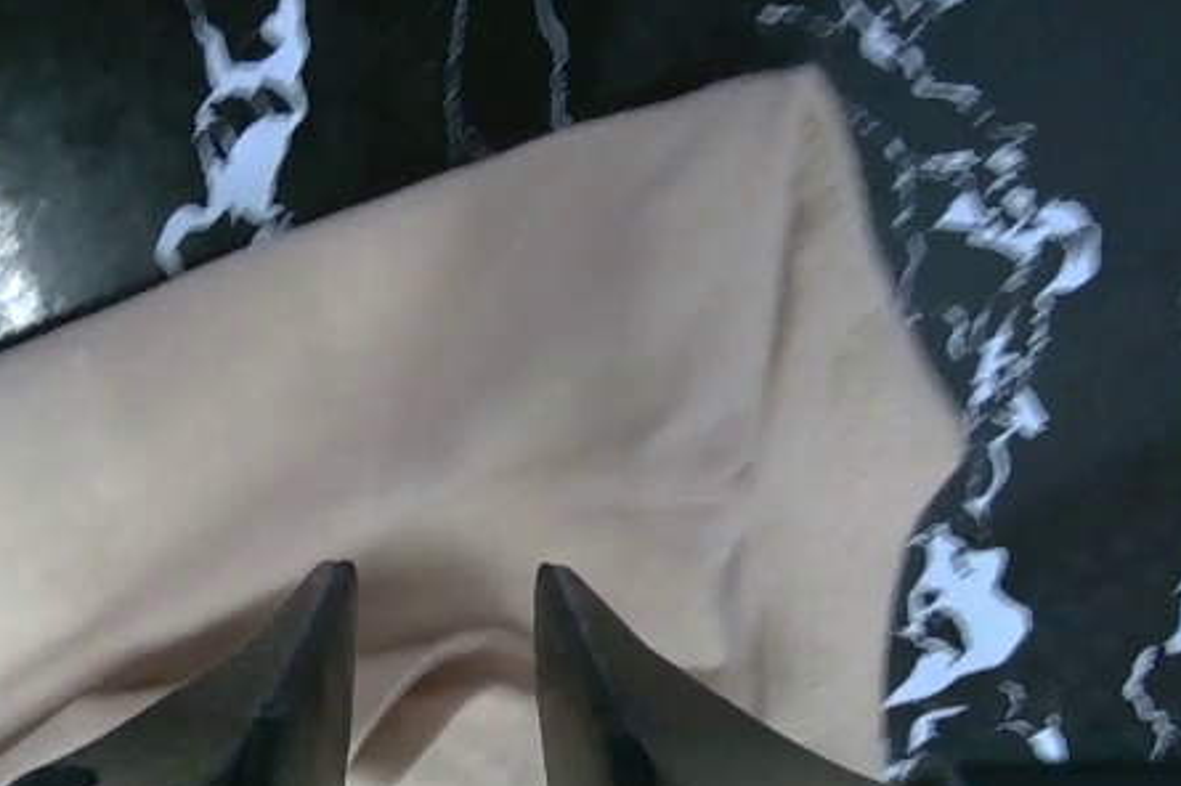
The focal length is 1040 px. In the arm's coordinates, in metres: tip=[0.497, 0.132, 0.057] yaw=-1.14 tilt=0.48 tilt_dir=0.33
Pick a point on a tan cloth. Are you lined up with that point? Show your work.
Tan cloth: pixel (611, 349)
Going straight down, the gripper lands at: (431, 467)
Offset right in the image ≈ 0.032 m
Offset up in the image ≈ 0.022 m
Image right, in the arm's axes = (cos(yaw), sin(yaw)) = (cos(-1.14), sin(-1.14)) = (0.418, -0.909)
Image up, in the arm's axes = (-sin(yaw), cos(yaw)) = (0.909, 0.418)
Move = offset right * image right + offset up * image up = 0.032 * (0.418, -0.909) + 0.022 * (0.909, 0.418) = (0.033, -0.020) m
New position = tip + move = (0.497, 0.132) + (0.033, -0.020) = (0.530, 0.112) m
Distance to move = sqrt(0.033^2 + (-0.020)^2) = 0.039 m
Lined up (within 0.02 m)? 0.039 >= 0.02, so no
